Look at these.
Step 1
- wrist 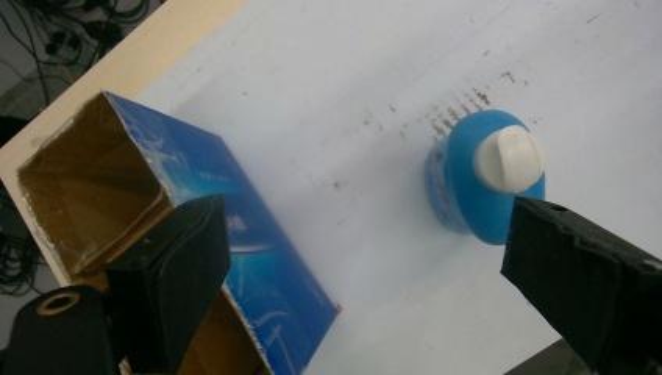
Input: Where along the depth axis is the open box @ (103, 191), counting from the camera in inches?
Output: 12.7 inches
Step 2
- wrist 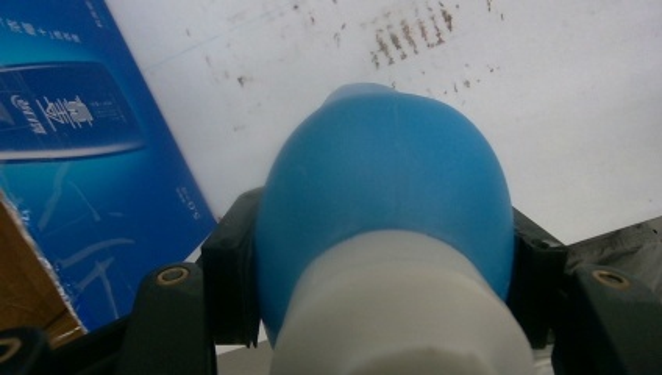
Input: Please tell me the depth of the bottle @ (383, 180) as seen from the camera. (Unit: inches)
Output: 2.8 inches
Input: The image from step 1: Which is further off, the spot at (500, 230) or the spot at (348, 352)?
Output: the spot at (348, 352)
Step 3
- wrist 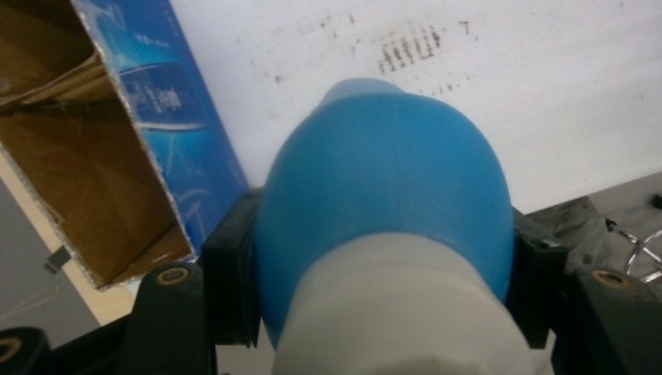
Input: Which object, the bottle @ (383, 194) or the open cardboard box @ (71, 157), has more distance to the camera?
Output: the open cardboard box
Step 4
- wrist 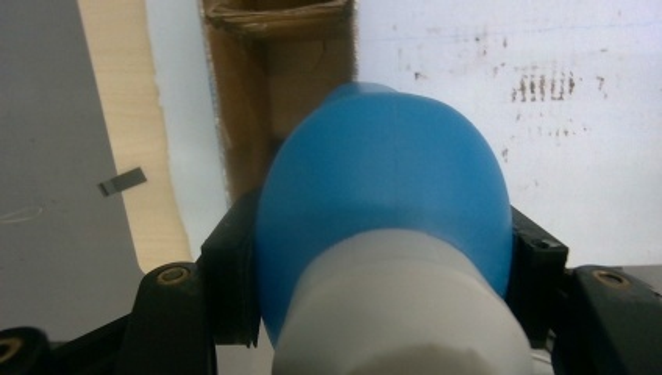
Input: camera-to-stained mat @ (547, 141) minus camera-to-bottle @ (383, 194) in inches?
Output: 13.4 inches
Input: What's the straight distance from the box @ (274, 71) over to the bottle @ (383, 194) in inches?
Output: 13.9 inches
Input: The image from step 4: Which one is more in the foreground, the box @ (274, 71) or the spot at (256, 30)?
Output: the spot at (256, 30)
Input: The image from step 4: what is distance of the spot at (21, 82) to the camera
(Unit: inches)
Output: 39.8 inches
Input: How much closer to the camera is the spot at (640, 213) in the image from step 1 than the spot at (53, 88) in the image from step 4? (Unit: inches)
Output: 26.9 inches
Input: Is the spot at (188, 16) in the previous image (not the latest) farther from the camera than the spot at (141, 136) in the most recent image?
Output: nope
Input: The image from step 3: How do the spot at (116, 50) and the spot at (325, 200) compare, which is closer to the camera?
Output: the spot at (325, 200)
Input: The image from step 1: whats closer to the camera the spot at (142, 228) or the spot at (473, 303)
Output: the spot at (142, 228)
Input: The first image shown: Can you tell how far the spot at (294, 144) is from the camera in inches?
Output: 15.4 inches
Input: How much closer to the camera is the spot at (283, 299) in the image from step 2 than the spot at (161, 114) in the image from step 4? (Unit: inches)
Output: 13.5 inches
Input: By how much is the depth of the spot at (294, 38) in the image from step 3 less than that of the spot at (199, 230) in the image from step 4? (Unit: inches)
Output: 3.1 inches
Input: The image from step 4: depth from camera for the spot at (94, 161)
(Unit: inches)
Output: 41.9 inches
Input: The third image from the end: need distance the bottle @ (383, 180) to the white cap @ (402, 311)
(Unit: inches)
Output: 1.2 inches
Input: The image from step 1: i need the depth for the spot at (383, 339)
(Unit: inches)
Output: 14.3 inches
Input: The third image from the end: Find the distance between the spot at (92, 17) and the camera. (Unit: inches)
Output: 10.1 inches
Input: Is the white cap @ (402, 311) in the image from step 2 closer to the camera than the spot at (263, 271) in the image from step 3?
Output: yep
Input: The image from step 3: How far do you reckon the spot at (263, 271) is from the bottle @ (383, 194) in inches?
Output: 1.3 inches
